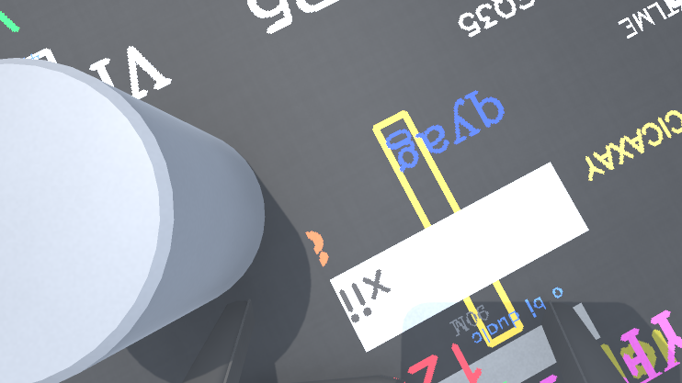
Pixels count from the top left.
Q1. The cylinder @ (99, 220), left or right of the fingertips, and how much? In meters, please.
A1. Left 0.049 meters

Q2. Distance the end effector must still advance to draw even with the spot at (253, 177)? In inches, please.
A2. 0.9 inches

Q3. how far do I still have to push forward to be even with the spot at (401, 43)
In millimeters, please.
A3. 52 millimeters

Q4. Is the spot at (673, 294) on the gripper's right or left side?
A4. Right

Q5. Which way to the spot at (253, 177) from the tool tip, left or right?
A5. Left

